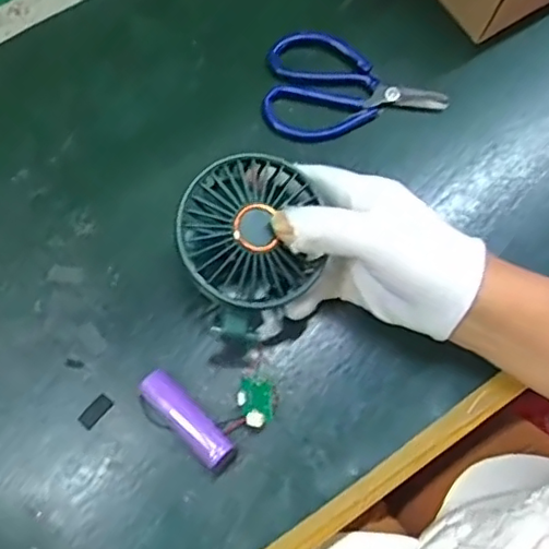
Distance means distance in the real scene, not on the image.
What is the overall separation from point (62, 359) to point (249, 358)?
118 millimetres

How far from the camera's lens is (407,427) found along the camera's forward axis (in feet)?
1.382

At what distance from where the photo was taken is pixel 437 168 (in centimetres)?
46.6

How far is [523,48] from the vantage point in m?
0.482

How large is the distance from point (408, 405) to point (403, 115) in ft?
0.665

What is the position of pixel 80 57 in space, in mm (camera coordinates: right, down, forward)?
(-139, -155, 465)

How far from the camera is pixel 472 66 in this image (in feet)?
1.588

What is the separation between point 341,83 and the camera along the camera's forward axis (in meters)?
0.476

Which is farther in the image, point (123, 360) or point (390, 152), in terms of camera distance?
point (390, 152)

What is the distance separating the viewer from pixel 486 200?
1.509ft

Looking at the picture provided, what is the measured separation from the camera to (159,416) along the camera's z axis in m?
0.411

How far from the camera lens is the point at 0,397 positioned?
41.0 centimetres

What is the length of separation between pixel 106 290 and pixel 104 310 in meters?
0.013

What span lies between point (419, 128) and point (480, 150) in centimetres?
4.6

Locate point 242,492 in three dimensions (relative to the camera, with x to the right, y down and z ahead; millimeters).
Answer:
(-19, 132, 404)

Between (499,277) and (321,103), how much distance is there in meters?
0.186

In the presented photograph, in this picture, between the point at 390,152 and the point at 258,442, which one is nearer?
the point at 258,442

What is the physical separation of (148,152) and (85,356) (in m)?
0.144

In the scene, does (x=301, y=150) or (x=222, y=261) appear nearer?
(x=222, y=261)

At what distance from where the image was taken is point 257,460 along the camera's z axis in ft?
1.336

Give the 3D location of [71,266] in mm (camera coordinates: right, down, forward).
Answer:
(-134, -5, 433)
